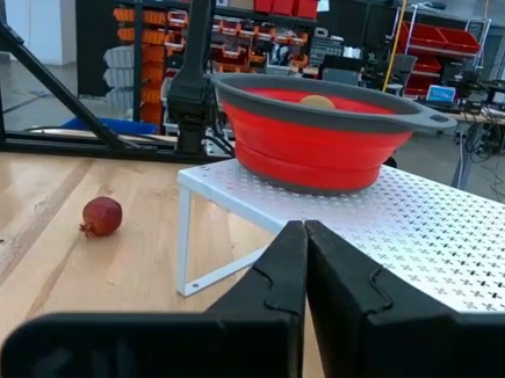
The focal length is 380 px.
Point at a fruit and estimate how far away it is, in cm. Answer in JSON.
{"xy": [102, 210], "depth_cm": 46.0}
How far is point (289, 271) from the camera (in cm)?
7.2
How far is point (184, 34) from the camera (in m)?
2.354
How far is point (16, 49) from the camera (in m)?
0.626
